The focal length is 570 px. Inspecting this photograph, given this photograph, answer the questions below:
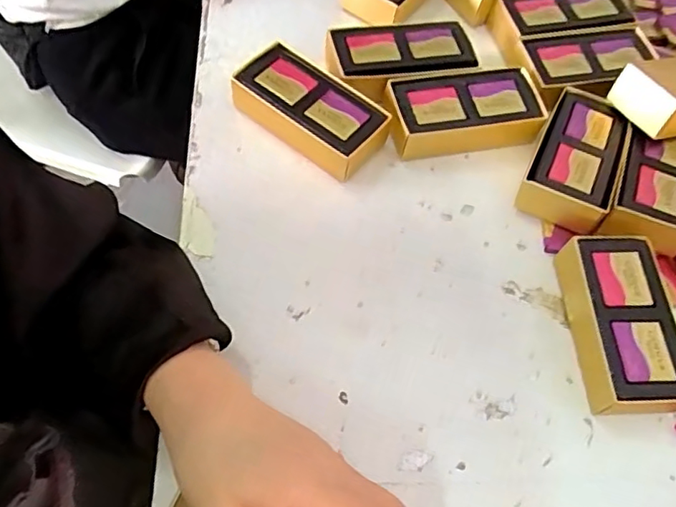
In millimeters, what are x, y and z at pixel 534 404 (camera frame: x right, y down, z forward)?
(125, 96, 360)

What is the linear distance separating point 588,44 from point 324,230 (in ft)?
0.940

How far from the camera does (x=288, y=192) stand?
1.399ft

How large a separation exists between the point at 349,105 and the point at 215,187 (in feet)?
0.385

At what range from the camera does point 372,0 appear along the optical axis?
0.512 meters

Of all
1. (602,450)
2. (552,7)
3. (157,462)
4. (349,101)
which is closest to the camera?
(157,462)

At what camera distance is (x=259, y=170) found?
436mm

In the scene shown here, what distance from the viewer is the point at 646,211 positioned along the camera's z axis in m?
0.403

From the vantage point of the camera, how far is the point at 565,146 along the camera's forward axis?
0.431 meters

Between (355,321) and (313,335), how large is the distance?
3.0cm

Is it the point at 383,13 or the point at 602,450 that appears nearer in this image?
the point at 602,450

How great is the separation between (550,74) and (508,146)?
0.074 metres

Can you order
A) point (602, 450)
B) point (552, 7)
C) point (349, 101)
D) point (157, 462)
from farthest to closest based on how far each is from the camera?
point (552, 7) → point (349, 101) → point (602, 450) → point (157, 462)

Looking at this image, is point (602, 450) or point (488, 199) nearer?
point (602, 450)

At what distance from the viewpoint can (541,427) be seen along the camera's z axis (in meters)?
0.354

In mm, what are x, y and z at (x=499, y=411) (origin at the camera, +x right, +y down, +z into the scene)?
(101, 100, 355)

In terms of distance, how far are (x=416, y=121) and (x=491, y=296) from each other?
143mm

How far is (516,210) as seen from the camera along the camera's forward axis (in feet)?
1.427

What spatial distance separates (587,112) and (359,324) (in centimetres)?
25.2

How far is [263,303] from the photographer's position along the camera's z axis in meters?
0.374

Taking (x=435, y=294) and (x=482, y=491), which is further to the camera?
(x=435, y=294)

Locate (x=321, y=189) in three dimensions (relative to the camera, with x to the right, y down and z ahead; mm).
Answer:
(-12, -48, 432)

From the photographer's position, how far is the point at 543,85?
0.470m
